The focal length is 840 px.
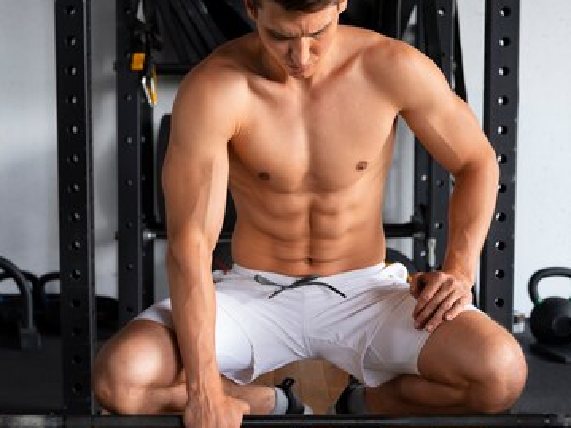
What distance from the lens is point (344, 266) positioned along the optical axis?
1849 mm

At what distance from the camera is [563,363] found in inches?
112

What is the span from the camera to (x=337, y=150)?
5.68 feet

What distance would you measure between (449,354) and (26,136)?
236cm

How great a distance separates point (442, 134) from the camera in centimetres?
176

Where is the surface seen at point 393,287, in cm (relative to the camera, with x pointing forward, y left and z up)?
(181, -23, -16)

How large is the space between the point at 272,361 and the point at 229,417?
0.33m

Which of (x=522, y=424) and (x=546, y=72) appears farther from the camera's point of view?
(x=546, y=72)

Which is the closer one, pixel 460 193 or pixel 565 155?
pixel 460 193

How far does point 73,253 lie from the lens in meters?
2.19

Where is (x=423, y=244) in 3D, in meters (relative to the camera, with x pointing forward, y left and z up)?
(3.14, -0.52, -0.11)

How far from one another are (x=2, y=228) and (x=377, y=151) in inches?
86.6

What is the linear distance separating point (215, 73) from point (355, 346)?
0.62 m

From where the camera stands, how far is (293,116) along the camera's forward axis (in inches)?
67.6

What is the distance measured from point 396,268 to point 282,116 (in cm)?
46

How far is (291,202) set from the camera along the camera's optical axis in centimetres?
179

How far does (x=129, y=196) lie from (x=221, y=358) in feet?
4.78

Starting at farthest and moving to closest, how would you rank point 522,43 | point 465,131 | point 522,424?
point 522,43 → point 465,131 → point 522,424

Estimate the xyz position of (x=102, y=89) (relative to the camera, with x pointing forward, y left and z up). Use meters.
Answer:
(3.38, 0.73, 0.50)

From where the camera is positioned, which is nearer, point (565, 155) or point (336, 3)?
point (336, 3)

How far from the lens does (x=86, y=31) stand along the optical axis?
7.02 ft

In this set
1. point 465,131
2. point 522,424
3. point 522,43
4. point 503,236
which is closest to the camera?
point 522,424

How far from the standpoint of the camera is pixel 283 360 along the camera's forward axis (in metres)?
1.80
